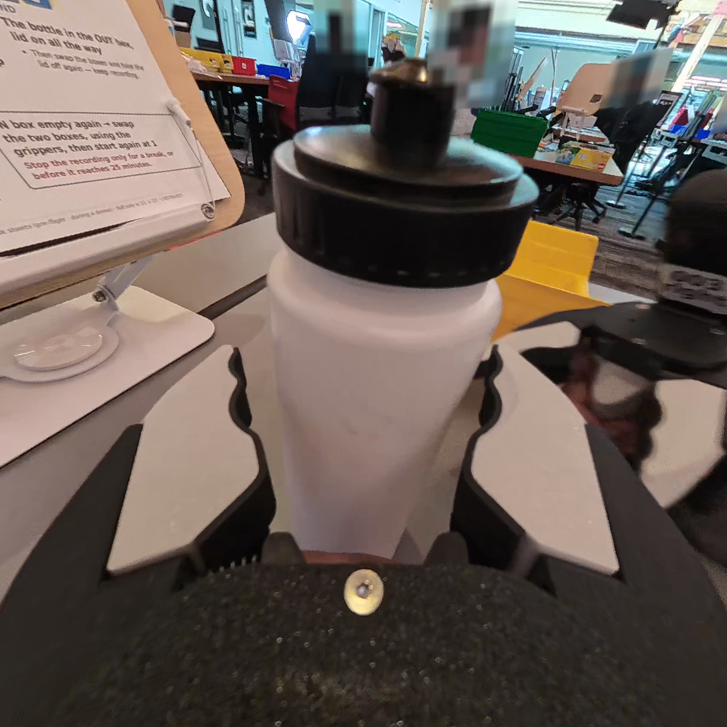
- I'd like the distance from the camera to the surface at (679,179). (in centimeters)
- 410.6 centimeters
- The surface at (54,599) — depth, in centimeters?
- 5.2 centimeters
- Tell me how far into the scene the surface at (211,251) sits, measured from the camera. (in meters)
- 0.505 meters
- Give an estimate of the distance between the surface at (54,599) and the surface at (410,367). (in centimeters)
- 7.8 centimeters
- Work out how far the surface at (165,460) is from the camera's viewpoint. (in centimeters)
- 7.5 centimeters
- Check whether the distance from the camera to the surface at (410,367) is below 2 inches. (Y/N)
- N
